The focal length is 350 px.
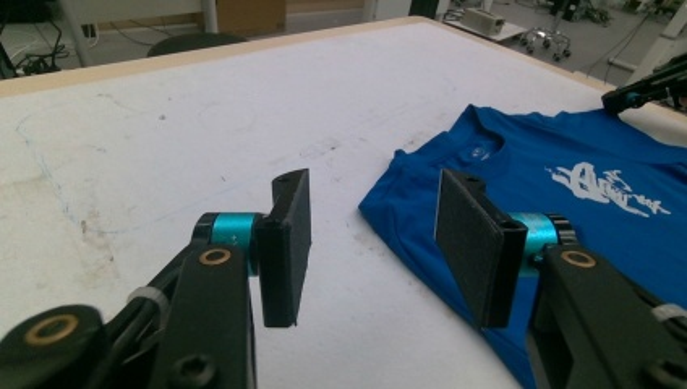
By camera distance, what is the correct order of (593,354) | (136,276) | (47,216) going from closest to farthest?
(593,354), (136,276), (47,216)

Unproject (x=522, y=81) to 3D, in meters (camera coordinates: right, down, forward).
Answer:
(0.246, -0.155, 0.481)

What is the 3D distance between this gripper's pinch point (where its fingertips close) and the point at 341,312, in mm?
99

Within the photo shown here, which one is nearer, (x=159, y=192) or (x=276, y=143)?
(x=159, y=192)

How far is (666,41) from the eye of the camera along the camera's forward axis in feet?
7.16

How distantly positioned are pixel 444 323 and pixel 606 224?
0.580 feet

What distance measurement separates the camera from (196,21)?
83.06 inches

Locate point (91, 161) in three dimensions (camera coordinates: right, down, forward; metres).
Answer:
(-0.181, -0.024, 0.251)

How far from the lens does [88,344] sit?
52mm

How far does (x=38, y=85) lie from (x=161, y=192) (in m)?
0.20

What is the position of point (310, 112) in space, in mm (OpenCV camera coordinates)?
(-33, -80, 342)

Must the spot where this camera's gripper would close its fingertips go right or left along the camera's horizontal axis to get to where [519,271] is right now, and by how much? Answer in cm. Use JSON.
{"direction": "right", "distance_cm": 3.0}

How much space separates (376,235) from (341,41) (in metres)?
0.37

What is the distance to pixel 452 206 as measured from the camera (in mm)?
99

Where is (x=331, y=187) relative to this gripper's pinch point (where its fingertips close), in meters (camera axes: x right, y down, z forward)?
(-0.019, -0.007, 0.152)

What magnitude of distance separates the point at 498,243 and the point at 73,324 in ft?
0.26

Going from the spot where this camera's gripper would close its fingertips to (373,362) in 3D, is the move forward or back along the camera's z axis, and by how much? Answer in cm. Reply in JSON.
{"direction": "forward", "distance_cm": 6.0}

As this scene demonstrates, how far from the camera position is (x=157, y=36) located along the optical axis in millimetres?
2020

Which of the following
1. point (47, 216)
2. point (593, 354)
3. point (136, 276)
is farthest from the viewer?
point (47, 216)

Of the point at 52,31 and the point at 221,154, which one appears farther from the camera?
the point at 52,31

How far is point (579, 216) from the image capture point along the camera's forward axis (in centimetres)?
27.5

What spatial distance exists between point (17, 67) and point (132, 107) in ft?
5.09

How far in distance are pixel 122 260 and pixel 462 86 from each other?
40.5 centimetres

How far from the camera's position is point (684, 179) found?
33.7 centimetres

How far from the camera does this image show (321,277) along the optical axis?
8.01 inches

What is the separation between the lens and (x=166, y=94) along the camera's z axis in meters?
0.33

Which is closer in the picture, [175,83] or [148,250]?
[148,250]
